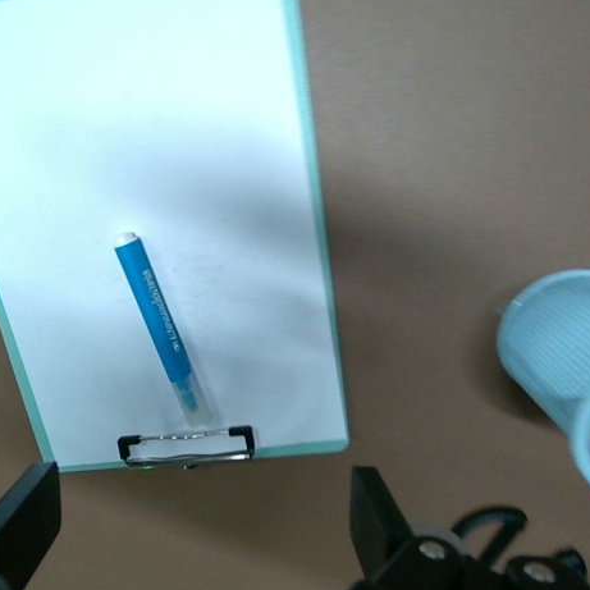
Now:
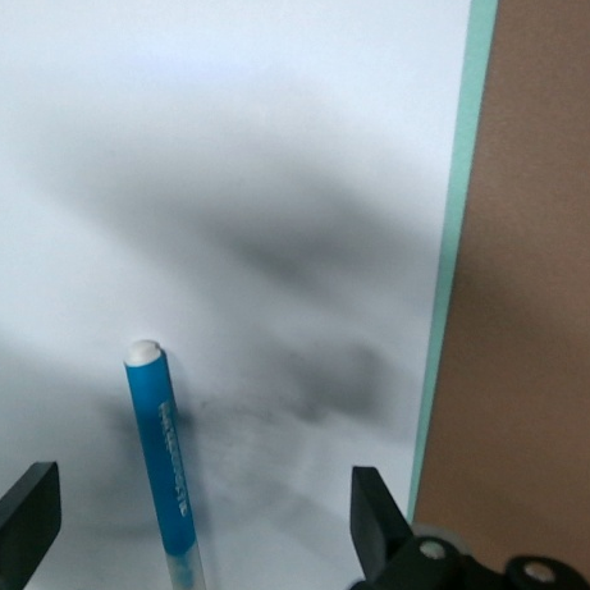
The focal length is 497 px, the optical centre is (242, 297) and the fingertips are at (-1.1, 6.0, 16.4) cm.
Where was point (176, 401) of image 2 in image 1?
[154, 270]
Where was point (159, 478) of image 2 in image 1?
[154, 327]
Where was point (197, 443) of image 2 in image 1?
[176, 300]
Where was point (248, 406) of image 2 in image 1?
[204, 264]
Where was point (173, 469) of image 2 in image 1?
[162, 317]
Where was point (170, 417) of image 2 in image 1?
[153, 281]
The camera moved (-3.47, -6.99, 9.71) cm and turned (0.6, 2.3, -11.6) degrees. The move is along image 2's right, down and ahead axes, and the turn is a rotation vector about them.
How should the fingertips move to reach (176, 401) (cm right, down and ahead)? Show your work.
Same point in image 1: (154, 270)
Lens distortion: small
With the camera's turn undone = (154, 270) rotated by (-0.6, -2.3, 11.6) degrees = (140, 256)
Parallax in y = 256 - 401 = -145 px
Pixels from centre = 256 - 297 = -41 px
Depth = (focal length * move down - pixels from centre * move ahead) / parallax = (497 * (-6.99) - (-41) * 9.71) / (-145) = (-3474.03 - (-398.11)) / (-145) = -3075.92 / (-145) = 21.2 cm
Right of the camera = (x - centre x) * depth / focal length = (176 - 242) * 21.2 / 497 = -2.8 cm
Down from the camera = (y - centre y) * depth / focal length = (401 - 297) * 21.2 / 497 = 4.4 cm
From the fingertips = (right, down, depth) - fingertips = (-2.8, 4.4, 21.2) - (-1.1, 6.0, 16.4) = (-1.7, -1.6, 4.8) cm
Between the fingers? no
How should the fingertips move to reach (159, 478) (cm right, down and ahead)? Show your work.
Same point in image 1: (154, 327)
Lens distortion: small
With the camera's turn undone = (154, 327) rotated by (-0.6, -2.3, 11.6) degrees = (129, 312)
Parallax in y = 312 - 478 = -166 px
Pixels from centre = 312 - 297 = 15 px
Depth = (focal length * move down - pixels from centre * move ahead) / parallax = (497 * (-6.99) - 15 * 9.71) / (-166) = (-3474.03 - 145.65) / (-166) = -3619.68 / (-166) = 21.8 cm
Right of the camera = (x - centre x) * depth / focal length = (159 - 242) * 21.8 / 497 = -3.6 cm
Down from the camera = (y - centre y) * depth / focal length = (478 - 297) * 21.8 / 497 = 7.9 cm
From the fingertips = (right, down, depth) - fingertips = (-3.6, 7.9, 21.8) - (-1.1, 6.0, 16.4) = (-2.5, 1.9, 5.4) cm
Between the fingers? no
